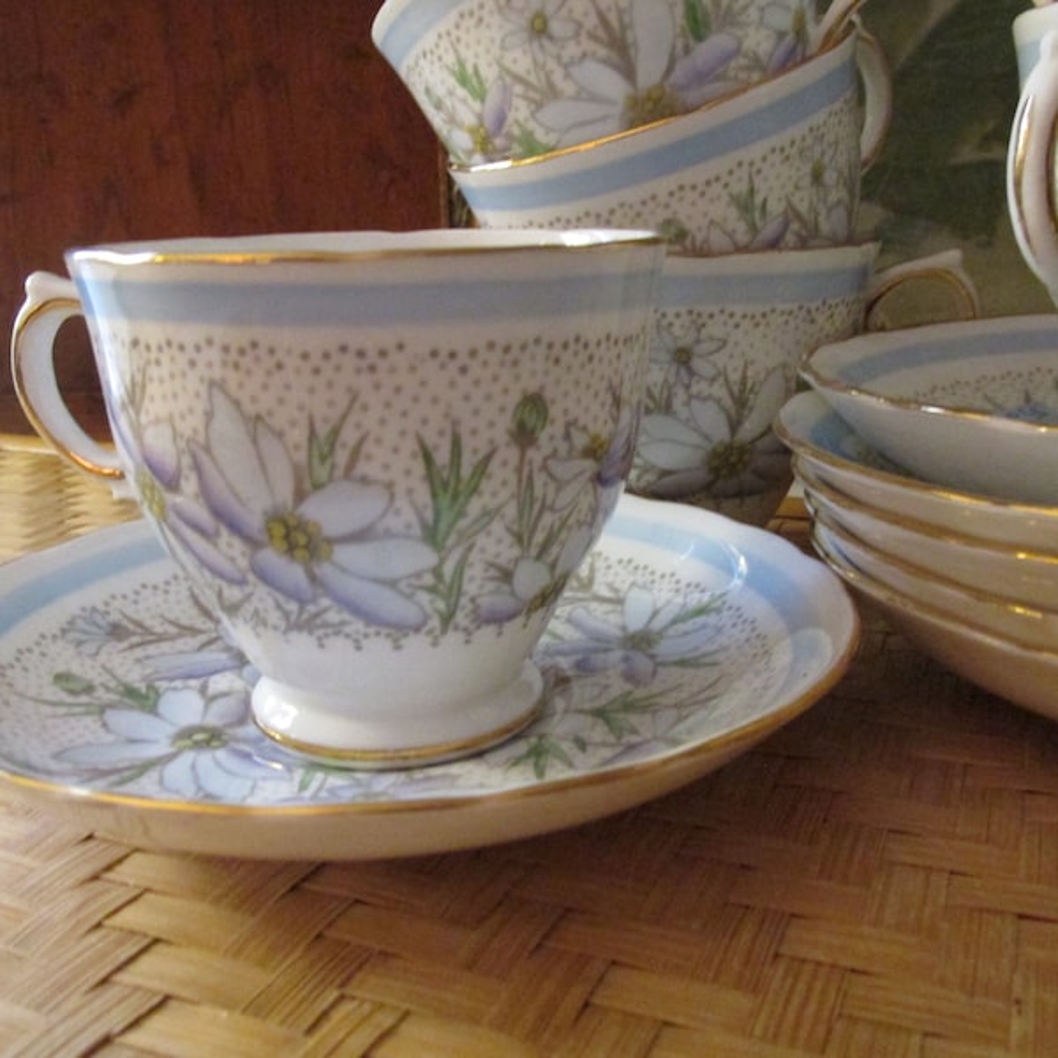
(1) From the camera, how far is pixel (752, 335), in millimetres?
Solution: Relative to the camera, pixel (752, 335) sits at a depth of 344 mm.
(2) Quick check: how far is pixel (683, 81) from the teacup rim located at (653, 124), in millimetres?
Solution: The Euclidean distance from pixel (683, 81) to the teacup rim located at (653, 124) measures 11 mm.
(3) Looking at this photo, what's the depth of the teacup rim located at (653, 124), in millimetres?
Solution: The camera sees the teacup rim located at (653, 124) at a depth of 326 mm.
(4) Out of pixel (683, 81) and the bone china cup located at (367, 454), which one is the farther away?
Solution: Between the bone china cup located at (367, 454) and pixel (683, 81), the one that lies farther from the camera is pixel (683, 81).
(5) How far does the teacup foot located at (397, 732) lie from the point of view of this shot, in millimetres?
Solution: The camera sees the teacup foot located at (397, 732) at a depth of 268 mm.
